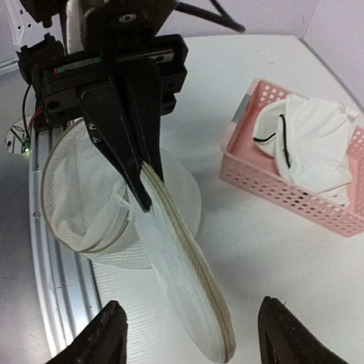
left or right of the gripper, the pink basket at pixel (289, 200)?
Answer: right
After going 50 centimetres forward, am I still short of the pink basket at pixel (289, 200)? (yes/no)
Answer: no
